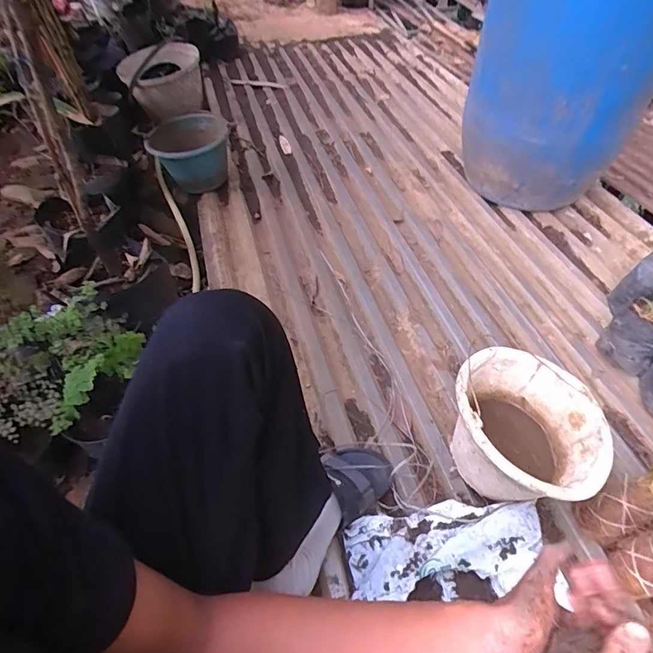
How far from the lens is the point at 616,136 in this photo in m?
1.08

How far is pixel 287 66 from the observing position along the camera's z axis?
2086mm

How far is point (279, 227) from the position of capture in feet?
4.20

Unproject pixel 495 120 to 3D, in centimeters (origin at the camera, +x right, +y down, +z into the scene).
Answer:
(45.4, -55.4, 117.6)

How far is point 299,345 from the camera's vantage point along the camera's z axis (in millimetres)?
976

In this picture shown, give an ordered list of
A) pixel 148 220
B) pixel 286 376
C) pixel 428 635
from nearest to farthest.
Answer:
pixel 428 635 < pixel 286 376 < pixel 148 220

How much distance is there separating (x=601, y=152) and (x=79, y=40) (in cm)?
168.5

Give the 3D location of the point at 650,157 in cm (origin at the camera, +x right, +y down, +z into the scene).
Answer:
(112.4, -58.8, 151.7)

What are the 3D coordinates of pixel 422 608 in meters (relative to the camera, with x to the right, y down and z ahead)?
(0.082, 0.242, 0.374)

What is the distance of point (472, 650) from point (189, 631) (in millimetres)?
229

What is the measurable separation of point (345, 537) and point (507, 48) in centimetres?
119.5

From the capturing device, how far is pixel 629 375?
923 millimetres

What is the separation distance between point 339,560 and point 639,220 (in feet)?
4.24

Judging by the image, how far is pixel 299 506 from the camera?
49.2 cm

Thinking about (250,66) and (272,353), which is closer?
(272,353)

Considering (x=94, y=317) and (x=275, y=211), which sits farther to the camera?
(x=275, y=211)

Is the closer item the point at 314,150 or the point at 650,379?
the point at 650,379

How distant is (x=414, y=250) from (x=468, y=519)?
0.73 meters

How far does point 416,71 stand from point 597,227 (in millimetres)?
1305

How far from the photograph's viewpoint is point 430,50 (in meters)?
2.24

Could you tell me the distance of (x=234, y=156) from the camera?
146.6 centimetres

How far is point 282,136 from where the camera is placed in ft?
5.12

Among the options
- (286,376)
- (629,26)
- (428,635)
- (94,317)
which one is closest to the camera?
(428,635)
